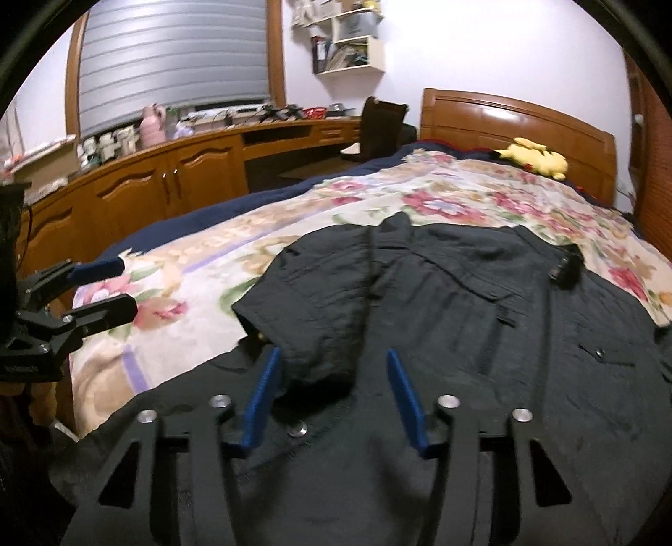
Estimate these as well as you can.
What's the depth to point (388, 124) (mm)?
1282 millimetres
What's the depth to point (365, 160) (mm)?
1278 millimetres
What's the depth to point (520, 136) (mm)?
1151 millimetres
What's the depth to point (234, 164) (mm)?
1155 millimetres
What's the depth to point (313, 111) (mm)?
1643 millimetres
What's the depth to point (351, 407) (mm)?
153 millimetres
